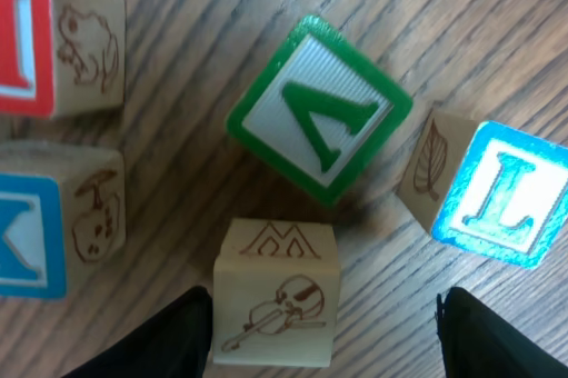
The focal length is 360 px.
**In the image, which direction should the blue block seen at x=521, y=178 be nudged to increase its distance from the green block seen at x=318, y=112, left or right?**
right

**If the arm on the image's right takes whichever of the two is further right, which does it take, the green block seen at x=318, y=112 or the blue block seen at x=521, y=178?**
the blue block

